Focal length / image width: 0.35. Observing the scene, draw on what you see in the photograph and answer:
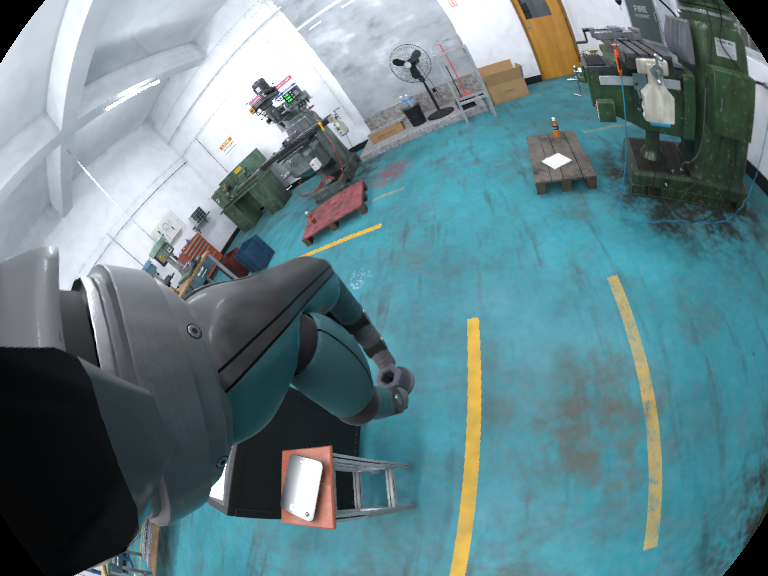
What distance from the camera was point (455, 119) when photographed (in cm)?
334.4

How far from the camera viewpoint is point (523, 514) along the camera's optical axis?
2.440 ft

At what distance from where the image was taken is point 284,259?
3453 mm

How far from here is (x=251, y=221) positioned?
560.2 cm

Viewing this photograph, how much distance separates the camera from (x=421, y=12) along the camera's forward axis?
2545 millimetres

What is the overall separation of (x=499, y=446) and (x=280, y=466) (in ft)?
3.154

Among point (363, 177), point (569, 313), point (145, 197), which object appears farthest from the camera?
point (145, 197)

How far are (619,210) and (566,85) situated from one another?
3.160 meters

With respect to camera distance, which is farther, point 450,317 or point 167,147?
point 167,147

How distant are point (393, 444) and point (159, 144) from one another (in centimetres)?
793.3

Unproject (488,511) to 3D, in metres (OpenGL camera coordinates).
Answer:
(0.463, -0.990, -0.831)

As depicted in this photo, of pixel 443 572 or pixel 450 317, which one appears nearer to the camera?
pixel 443 572

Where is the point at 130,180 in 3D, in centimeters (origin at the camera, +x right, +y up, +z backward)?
(-574.9, 243.8, -377.3)

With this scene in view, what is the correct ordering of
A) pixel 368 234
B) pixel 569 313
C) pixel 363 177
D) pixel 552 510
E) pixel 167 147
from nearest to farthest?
pixel 552 510 < pixel 569 313 < pixel 368 234 < pixel 363 177 < pixel 167 147

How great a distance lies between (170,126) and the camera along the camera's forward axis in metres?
4.256

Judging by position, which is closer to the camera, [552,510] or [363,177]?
[552,510]

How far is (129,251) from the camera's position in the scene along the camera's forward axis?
12.388 feet

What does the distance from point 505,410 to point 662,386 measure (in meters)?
0.814

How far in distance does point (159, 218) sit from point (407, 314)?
6.202 m

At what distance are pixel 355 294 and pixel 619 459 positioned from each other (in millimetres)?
2089

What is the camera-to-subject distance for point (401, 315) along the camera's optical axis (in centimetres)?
180.5

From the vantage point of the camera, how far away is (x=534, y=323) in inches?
49.91

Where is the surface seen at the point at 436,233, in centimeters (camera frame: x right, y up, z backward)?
(42.6, 44.2, -211.5)
